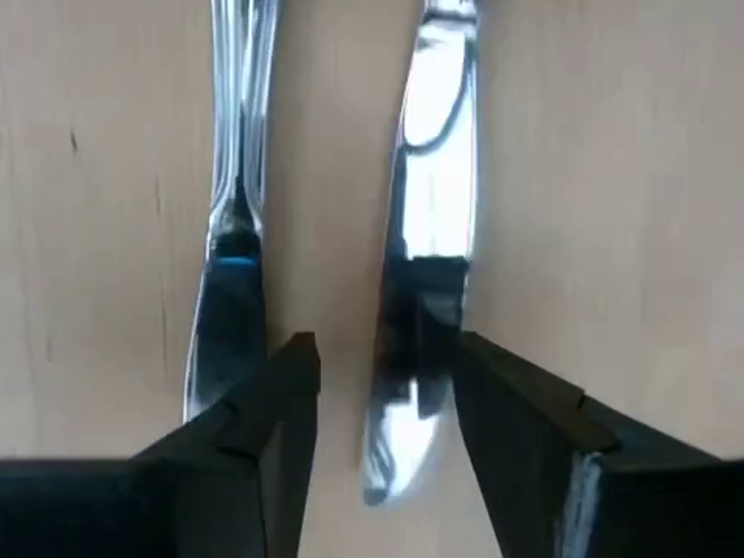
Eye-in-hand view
> alignment move for the knife blade at pixel (425,310) (centimetres)?
Right 1 centimetre and up 1 centimetre.
